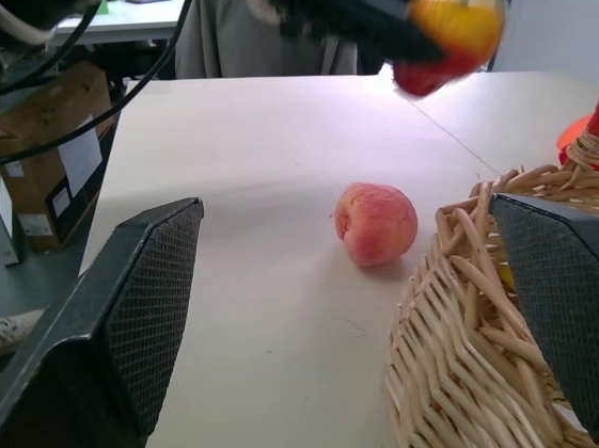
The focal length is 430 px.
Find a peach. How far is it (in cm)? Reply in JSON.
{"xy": [377, 222], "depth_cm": 28.2}
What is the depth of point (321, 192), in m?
0.384
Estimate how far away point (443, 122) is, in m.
0.553
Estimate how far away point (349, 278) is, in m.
0.292
